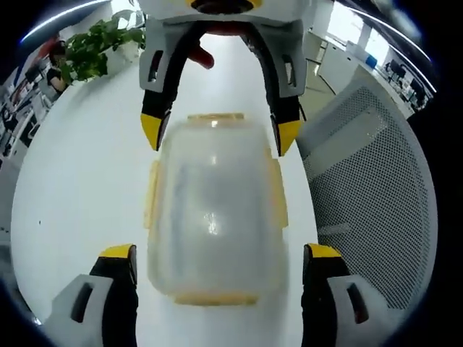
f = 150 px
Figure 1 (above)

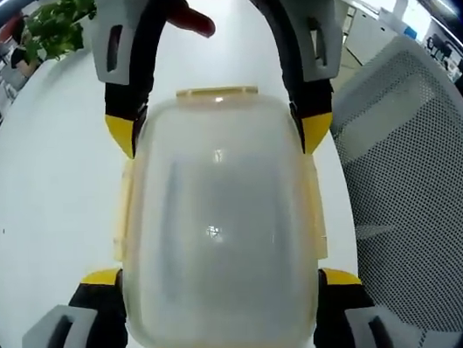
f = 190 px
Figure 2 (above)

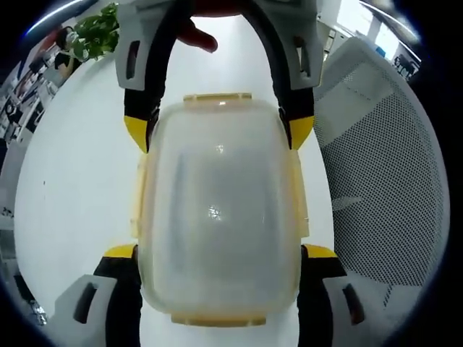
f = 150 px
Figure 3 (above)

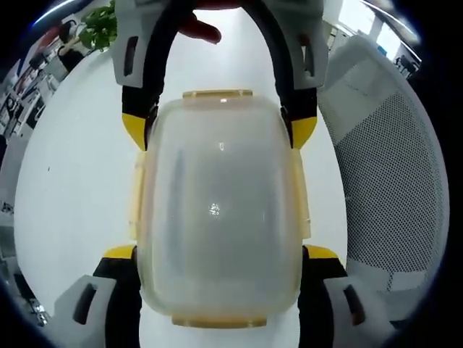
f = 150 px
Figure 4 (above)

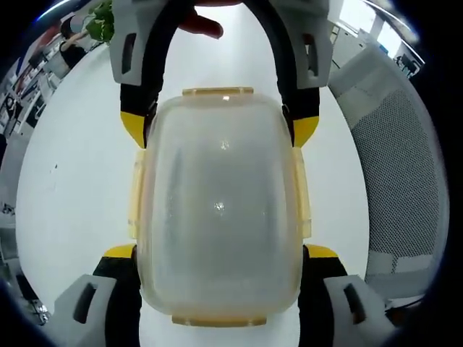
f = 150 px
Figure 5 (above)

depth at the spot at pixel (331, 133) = 19.4 cm
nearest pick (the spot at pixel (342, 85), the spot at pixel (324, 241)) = the spot at pixel (324, 241)
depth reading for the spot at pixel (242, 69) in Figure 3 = 25.7 cm
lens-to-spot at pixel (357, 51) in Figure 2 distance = 159.5 cm
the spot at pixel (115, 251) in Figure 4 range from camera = 7.6 cm
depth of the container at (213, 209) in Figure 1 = 17.8 cm
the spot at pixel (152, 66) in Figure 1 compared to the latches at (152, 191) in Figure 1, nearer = the spot at pixel (152, 66) in Figure 1
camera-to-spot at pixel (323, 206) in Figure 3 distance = 16.2 cm
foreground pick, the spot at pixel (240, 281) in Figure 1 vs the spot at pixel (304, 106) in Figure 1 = the spot at pixel (240, 281) in Figure 1
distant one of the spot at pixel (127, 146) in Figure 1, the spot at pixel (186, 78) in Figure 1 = the spot at pixel (186, 78) in Figure 1
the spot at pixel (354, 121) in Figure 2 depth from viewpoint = 19.6 cm
